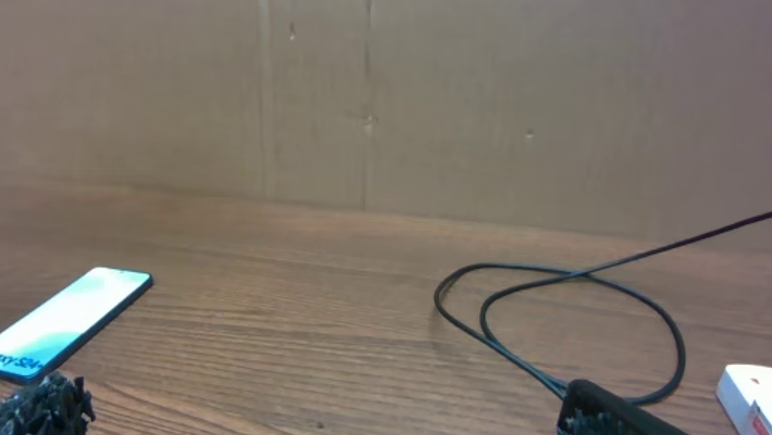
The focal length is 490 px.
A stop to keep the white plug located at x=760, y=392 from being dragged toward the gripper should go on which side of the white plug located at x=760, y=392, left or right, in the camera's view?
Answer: left
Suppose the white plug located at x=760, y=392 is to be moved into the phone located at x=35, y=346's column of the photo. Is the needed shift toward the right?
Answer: no
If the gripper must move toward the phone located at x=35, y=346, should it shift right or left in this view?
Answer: left
